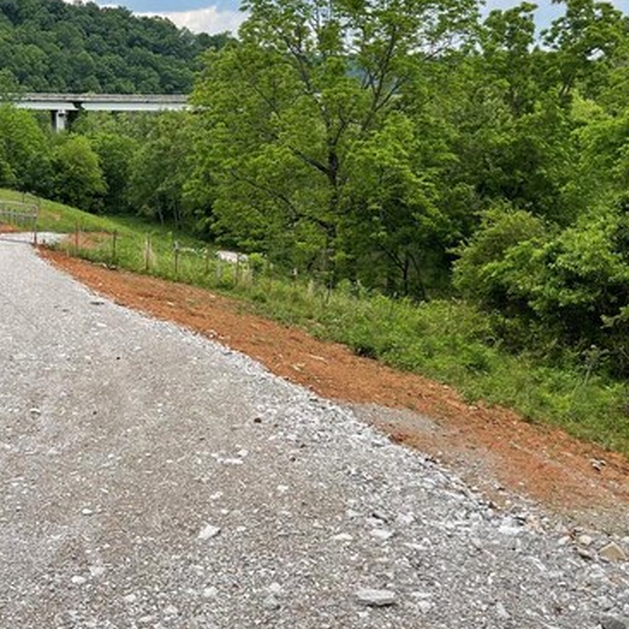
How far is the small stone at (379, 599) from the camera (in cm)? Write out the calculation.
Edge pixels: (355, 598), (398, 598)
Physical span ~ 27.7 cm
Apparent span = 398 - 355 = 43 px
Focal length ~ 690 px
Depth = focal length * physical span / apparent span = 690 * 27.7 / 43 = 444.5 cm
